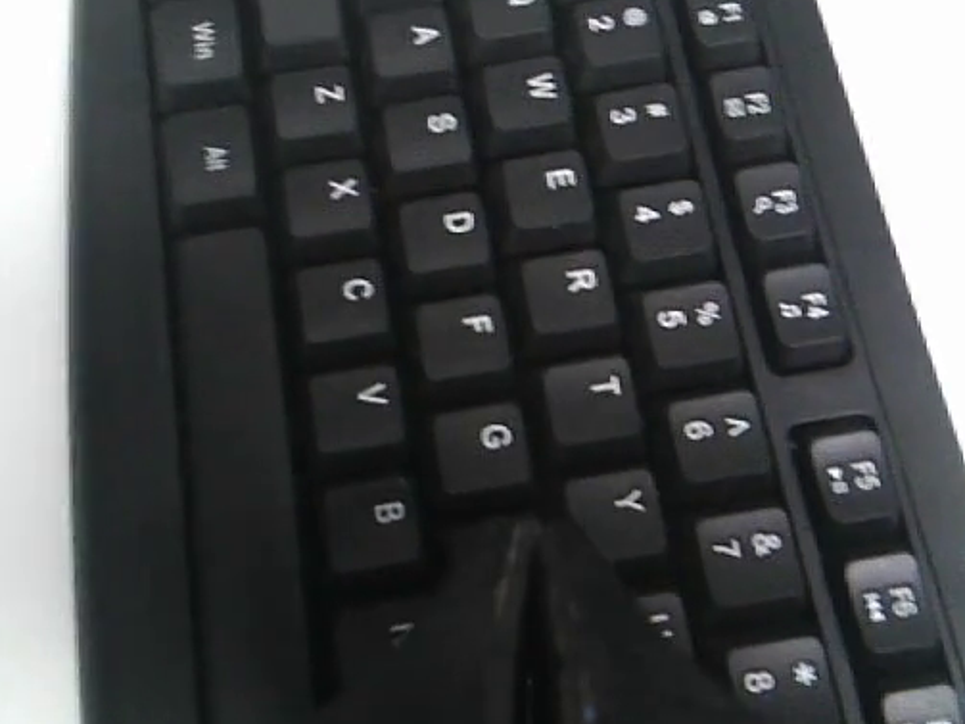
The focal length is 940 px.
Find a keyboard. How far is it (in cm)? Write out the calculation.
Location: (467, 241)
Edges: (73, 412), (944, 412)
Span in the image = 944 - 73 = 871 px
Actual span ≈ 14.4 cm
Depth = focal length * actual span / span in the image = 940 * 14.4 / 871 = 15.5 cm
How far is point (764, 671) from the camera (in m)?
0.14
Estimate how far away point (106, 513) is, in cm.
15.5
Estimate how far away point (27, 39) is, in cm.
19.5
